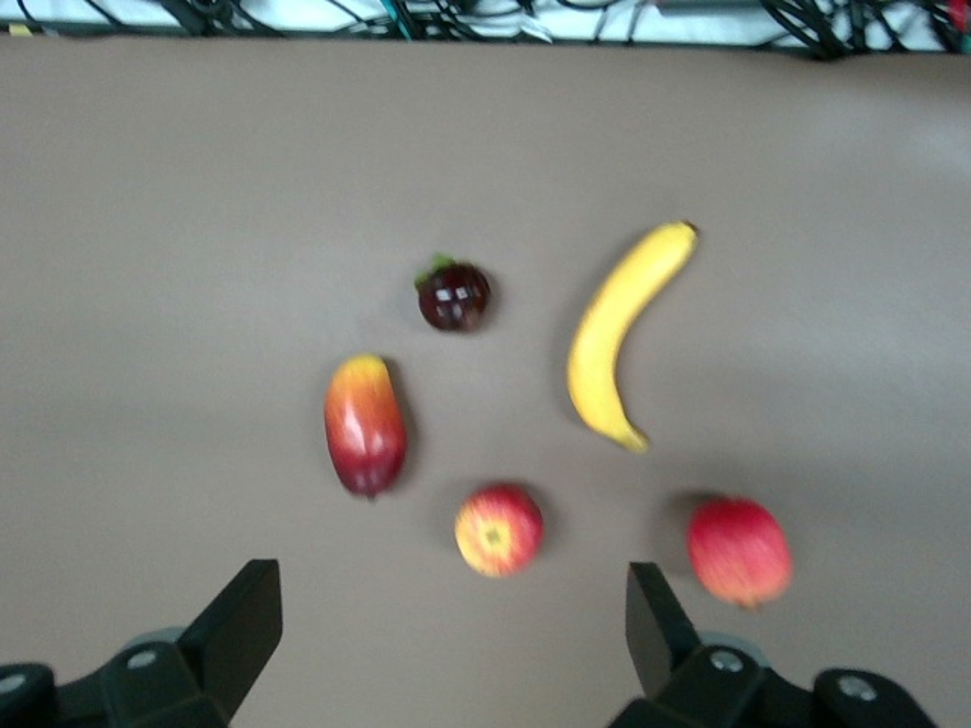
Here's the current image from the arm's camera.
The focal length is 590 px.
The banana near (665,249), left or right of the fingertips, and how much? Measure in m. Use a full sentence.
Centering the tool tip on the banana near (665,249) calls for a sideways translation of 0.149 meters right.

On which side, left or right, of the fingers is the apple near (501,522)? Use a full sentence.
The apple near (501,522) lies to the gripper's right.

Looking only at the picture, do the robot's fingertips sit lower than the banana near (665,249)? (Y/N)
Y.

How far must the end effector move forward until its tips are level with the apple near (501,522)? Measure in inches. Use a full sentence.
In the pointing direction, the distance still to close between the jaws and the apple near (501,522) is 11.6 inches.

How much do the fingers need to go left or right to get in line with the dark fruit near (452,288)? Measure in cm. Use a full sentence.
With respect to the gripper tips, the lateral displacement of the dark fruit near (452,288) is 2.0 centimeters left.

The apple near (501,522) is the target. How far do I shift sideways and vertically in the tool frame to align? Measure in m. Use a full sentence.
To center the apple near (501,522) on the tool axis, the gripper moves 0.019 meters right and 0.084 meters down.

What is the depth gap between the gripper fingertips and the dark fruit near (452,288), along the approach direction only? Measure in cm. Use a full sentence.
The fingertips would come level with the dark fruit near (452,288) after a forward move of 31.9 centimeters.

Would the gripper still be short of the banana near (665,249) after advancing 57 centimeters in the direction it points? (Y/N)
N

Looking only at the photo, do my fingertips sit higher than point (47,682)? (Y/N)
Y.

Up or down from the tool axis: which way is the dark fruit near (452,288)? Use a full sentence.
In gripper coordinates, the vertical direction toward the dark fruit near (452,288) is up.

